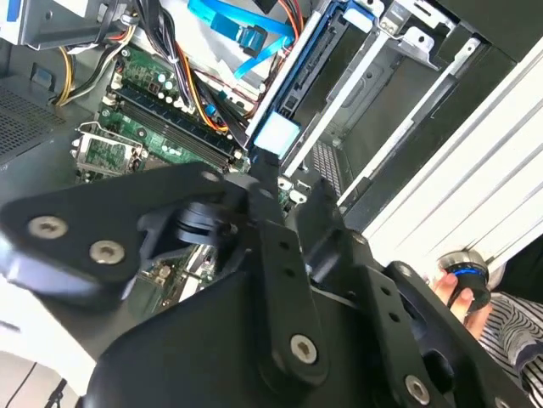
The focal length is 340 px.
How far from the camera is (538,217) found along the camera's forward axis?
41.0cm

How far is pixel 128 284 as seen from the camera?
6.9cm

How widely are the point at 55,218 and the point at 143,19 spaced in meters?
0.243

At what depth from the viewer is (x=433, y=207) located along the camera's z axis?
41.7cm

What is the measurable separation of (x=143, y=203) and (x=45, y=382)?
162.9 cm

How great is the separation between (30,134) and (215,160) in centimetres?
17.8

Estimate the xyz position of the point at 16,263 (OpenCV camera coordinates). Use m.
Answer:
(-0.048, 0.012, 0.062)

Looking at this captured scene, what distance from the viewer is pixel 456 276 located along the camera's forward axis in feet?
1.414

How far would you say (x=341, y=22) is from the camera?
0.191 metres

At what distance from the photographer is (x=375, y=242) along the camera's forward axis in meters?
0.452

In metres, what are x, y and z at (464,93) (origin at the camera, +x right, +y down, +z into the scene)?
(0.108, -0.059, 0.184)

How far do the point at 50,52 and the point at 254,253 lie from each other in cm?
38.8

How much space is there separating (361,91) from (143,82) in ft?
0.752

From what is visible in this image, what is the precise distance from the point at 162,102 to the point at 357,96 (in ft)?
0.678

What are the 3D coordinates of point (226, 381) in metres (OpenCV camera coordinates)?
(-0.008, 0.033, 0.061)

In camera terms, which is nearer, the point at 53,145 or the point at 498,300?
the point at 53,145

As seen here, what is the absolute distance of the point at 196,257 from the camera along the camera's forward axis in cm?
37.1

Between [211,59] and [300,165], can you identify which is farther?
[211,59]

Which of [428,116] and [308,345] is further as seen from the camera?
[428,116]

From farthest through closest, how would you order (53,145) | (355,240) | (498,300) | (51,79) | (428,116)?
(498,300) → (51,79) → (53,145) → (428,116) → (355,240)

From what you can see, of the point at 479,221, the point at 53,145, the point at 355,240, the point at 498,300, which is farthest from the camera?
the point at 498,300

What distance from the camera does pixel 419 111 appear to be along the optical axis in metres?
0.198

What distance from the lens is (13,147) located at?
0.934 ft
